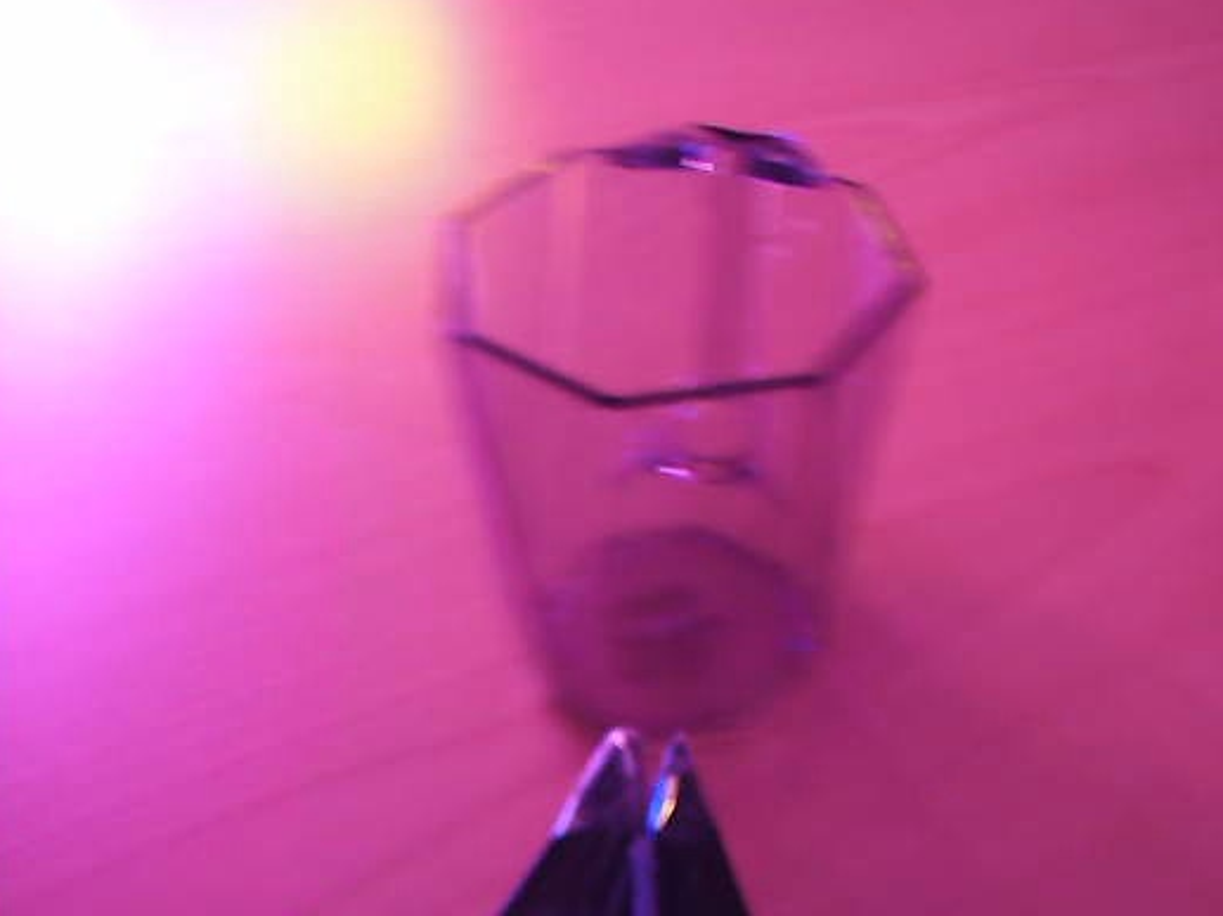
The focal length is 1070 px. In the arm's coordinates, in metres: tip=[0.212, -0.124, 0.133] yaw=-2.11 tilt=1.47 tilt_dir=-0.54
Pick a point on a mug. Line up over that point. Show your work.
Mug: pixel (677, 446)
Spot straight below the gripper: below the image
Error right in the image ≈ -0.003 m
Error up in the image ≈ 0.066 m
Image right, in the arm's axes = (cos(yaw), sin(yaw)) = (cos(-2.11), sin(-2.11)) = (-0.513, -0.858)
Image up, in the arm's axes = (-sin(yaw), cos(yaw)) = (0.858, -0.513)
Move = error right × image right + error up × image up = -0.003 × (-0.513, -0.858) + 0.066 × (0.858, -0.513) = (0.058, -0.031) m
Goal = tip + move = (0.212, -0.124) + (0.058, -0.031) = (0.270, -0.155) m
Distance to move = √(0.058² + (-0.031)²) = 0.066 m
Lined up to begin with (within 0.02 m)? 0.066 ≥ 0.02, so no
